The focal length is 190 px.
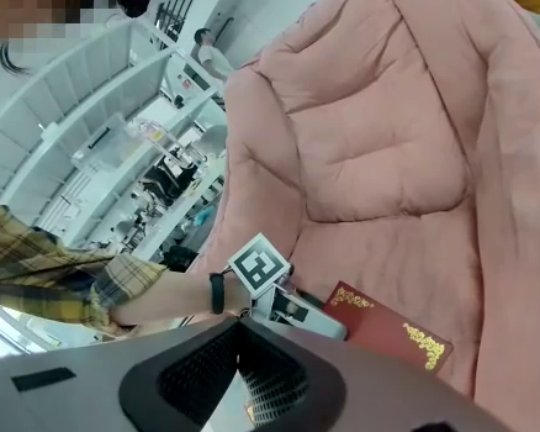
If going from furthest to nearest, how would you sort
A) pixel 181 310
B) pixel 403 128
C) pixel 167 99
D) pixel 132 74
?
pixel 167 99
pixel 132 74
pixel 403 128
pixel 181 310

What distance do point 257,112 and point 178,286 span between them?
455 millimetres

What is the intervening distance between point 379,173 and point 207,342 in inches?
16.66

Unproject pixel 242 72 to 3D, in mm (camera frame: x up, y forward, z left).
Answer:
(434, 480, 70)

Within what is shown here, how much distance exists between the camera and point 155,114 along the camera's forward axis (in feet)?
4.50

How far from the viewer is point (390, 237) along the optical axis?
341mm

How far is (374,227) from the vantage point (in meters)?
0.38

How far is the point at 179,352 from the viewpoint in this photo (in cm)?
5.5

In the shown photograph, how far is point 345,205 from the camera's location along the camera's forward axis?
42.5 cm

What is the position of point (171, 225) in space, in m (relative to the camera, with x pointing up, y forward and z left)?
(-0.051, 0.960, 0.553)

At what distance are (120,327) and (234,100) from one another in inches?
23.23

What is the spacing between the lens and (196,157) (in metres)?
1.24

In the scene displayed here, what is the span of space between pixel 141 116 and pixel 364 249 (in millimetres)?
1849

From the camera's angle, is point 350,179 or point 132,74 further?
point 132,74

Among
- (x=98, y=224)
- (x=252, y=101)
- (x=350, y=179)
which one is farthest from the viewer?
(x=98, y=224)

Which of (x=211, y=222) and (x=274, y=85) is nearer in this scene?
(x=274, y=85)

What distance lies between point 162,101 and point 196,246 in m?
1.39

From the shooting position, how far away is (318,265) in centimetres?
39.2

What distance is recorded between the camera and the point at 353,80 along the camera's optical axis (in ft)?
1.11

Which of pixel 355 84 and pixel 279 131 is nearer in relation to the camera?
pixel 355 84

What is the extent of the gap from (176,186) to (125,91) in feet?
4.30

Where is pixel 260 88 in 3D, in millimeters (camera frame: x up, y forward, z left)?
(353, 461, 16)

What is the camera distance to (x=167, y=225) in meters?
0.95
